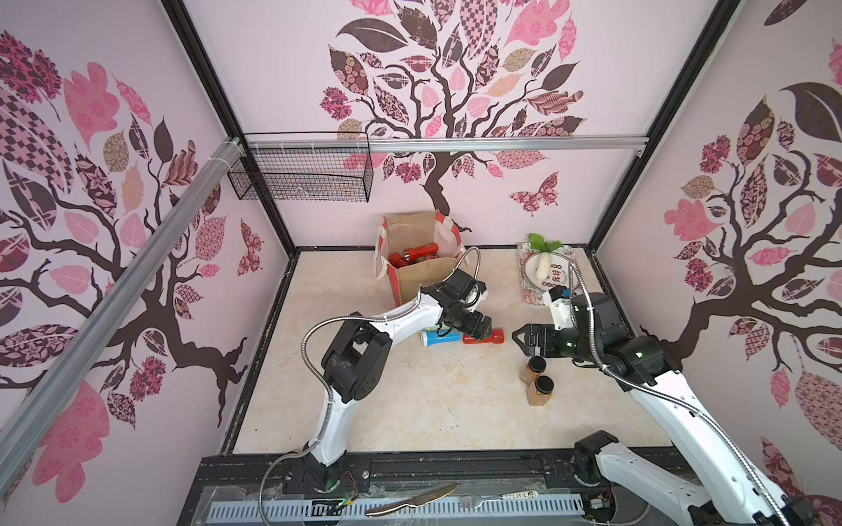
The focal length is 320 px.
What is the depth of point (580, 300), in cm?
56.6
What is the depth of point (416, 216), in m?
1.023
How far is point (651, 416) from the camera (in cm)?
84.5
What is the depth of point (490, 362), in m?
0.938
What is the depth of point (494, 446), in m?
0.799
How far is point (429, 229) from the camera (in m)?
1.056
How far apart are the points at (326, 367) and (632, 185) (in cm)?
107.7
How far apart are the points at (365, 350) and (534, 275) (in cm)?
77.6
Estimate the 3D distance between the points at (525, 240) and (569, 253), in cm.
17.1
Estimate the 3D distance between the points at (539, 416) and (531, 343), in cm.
31.8
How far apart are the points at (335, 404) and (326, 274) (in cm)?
67.0
